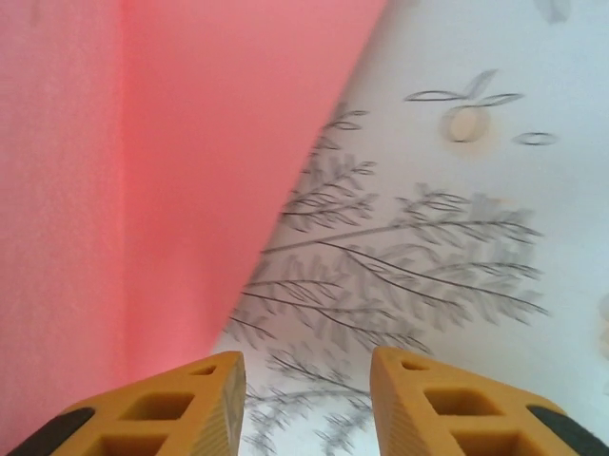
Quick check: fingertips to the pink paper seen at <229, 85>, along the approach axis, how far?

4.3 cm.

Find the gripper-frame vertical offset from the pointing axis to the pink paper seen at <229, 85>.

6.3 cm up.

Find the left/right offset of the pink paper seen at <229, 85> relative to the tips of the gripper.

2.2 cm left.

